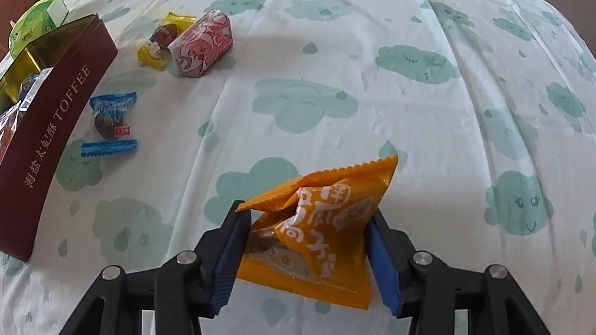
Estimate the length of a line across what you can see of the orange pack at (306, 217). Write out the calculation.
Physical size: about 5.0 cm
Edges: (240, 205), (364, 229)
Size in the image = sqrt((364 - 240)^2 + (229 - 205)^2) = 126 px
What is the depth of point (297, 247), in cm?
9.0
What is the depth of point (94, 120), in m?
0.147
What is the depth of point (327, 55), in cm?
19.9
